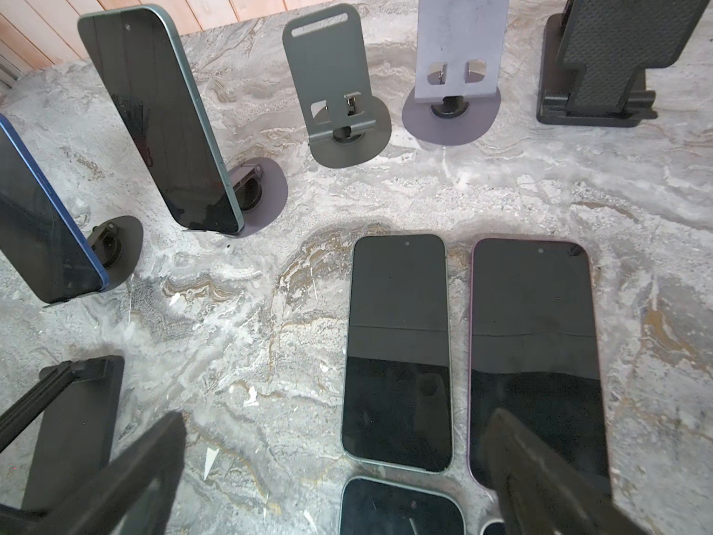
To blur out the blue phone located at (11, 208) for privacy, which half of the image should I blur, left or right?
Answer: left
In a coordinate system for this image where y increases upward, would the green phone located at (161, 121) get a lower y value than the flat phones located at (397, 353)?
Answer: no
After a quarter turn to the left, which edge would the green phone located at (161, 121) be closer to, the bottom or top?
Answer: bottom
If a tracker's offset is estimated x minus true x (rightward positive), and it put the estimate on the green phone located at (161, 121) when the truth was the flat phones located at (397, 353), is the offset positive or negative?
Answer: negative
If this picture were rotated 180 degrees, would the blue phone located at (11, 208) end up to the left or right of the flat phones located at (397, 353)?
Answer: right
